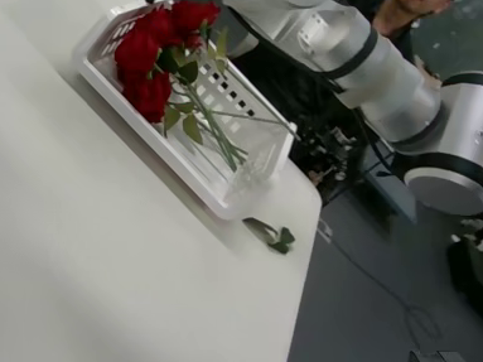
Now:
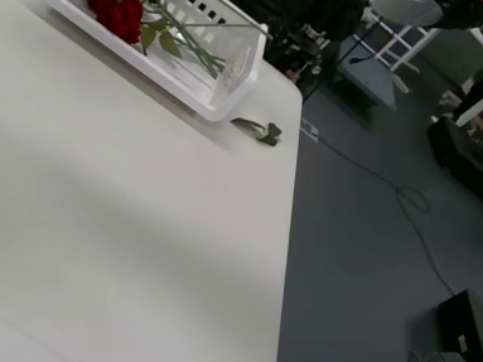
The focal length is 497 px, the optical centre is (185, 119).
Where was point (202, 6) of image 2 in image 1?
[233, 94]
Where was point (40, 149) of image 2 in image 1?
[33, 224]
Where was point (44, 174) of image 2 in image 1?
[31, 254]
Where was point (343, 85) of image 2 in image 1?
[365, 188]
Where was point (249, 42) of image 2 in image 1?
[275, 139]
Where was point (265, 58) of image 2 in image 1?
[289, 157]
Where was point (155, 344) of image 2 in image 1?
out of view
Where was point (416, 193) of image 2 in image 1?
[428, 317]
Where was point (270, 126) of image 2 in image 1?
[283, 231]
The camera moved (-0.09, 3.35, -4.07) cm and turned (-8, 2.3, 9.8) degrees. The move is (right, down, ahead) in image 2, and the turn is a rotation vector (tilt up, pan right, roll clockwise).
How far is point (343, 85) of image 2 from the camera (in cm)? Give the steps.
Same point in image 1: (365, 188)
Lens distortion: small
With the camera's turn undone = (365, 188) rotated by (8, -2.3, -9.8) degrees = (345, 89)
Parallax in y = 89 - 85 = 4 px, too small to triangulate
Depth by eye: about 372.7 cm
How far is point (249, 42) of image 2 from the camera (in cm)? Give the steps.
Same point in image 1: (275, 139)
Lens distortion: small
With the camera's turn undone = (275, 139) rotated by (8, -2.3, -9.8) degrees = (251, 56)
Parallax in y = 56 - 42 = 14 px
Pixels from centre = 56 - 119 = -63 px
Depth = (focal length * move down - pixels from centre * move ahead) / parallax = (497 * 3.35 - (-63) * (-4.07)) / 14 = (1664.95 - 256.41) / 14 = 1408.54 / 14 = 100.6 cm
